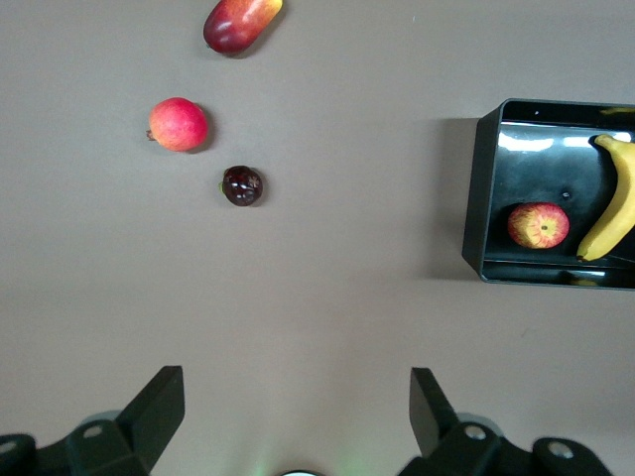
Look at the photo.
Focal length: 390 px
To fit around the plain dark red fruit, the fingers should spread 5.8 centimeters.
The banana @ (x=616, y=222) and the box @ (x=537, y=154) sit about 15.1 centimeters from each other.
